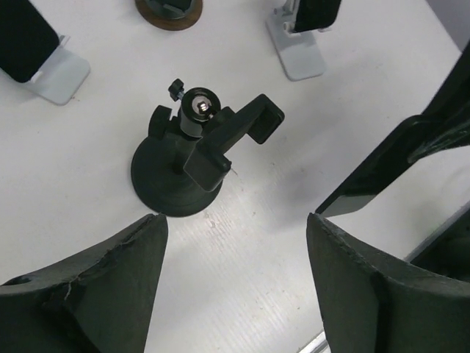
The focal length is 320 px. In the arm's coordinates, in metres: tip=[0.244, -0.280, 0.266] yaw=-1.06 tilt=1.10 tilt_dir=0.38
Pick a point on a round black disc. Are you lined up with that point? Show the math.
Round black disc: at (168, 191)
Where the gripper would land if lowered straight down: (186, 236)
Gap right in the image: about -0.024 m
Gap up in the image: about 0.051 m
Image right, in the arm's axes = (cos(yaw), sin(yaw)) = (cos(-1.06), sin(-1.06)) = (0.489, -0.872)
Image up, in the arm's axes = (-sin(yaw), cos(yaw)) = (0.872, 0.489)
Move = gap right * image right + gap up * image up = -0.024 * (0.489, -0.872) + 0.051 * (0.872, 0.489) = (0.033, 0.046) m
Target = tip + move = (0.244, -0.280) + (0.033, 0.046) = (0.277, -0.234) m
Distance to move = sqrt(0.033^2 + 0.046^2) = 0.057 m
Lined up (within 0.02 m)? 0.057 >= 0.02, so no
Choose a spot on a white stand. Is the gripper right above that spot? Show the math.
White stand: at (56, 82)
Where the gripper would land if lowered straight down: (186, 236)
Gap right in the image: about -0.162 m
Gap up in the image: about 0.177 m
Image right, in the arm's axes = (cos(yaw), sin(yaw)) = (cos(-1.06), sin(-1.06)) = (0.489, -0.872)
Image up, in the arm's axes = (-sin(yaw), cos(yaw)) = (0.872, 0.489)
Move = gap right * image right + gap up * image up = -0.162 * (0.489, -0.872) + 0.177 * (0.872, 0.489) = (0.075, 0.228) m
Target = tip + move = (0.244, -0.280) + (0.075, 0.228) = (0.319, -0.052) m
Distance to move = sqrt(0.075^2 + 0.228^2) = 0.240 m
Lined up (within 0.02 m)? 0.240 >= 0.02, so no
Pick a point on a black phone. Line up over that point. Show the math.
Black phone: at (4, 26)
Where the gripper would land if lowered straight down: (186, 236)
Gap right in the image: about -0.186 m
Gap up in the image: about 0.188 m
Image right, in the arm's axes = (cos(yaw), sin(yaw)) = (cos(-1.06), sin(-1.06)) = (0.489, -0.872)
Image up, in the arm's axes = (-sin(yaw), cos(yaw)) = (0.872, 0.489)
Move = gap right * image right + gap up * image up = -0.186 * (0.489, -0.872) + 0.188 * (0.872, 0.489) = (0.073, 0.254) m
Target = tip + move = (0.244, -0.280) + (0.073, 0.254) = (0.317, -0.026) m
Distance to move = sqrt(0.073^2 + 0.254^2) = 0.264 m
Lined up already (within 0.02 m)? 0.264 >= 0.02, so no
